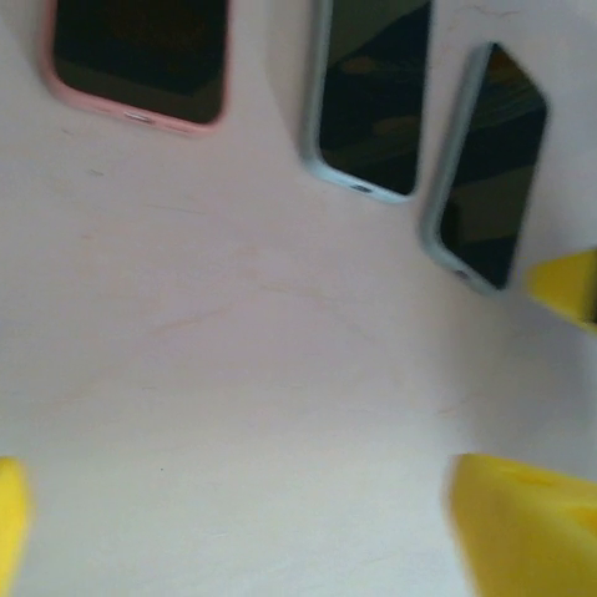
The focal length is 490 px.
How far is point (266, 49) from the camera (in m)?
0.23
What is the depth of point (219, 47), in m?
0.20
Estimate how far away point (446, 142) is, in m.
0.29
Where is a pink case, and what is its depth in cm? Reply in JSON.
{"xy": [71, 96], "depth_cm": 17.6}
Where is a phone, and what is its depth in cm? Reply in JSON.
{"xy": [141, 61], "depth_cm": 18.7}
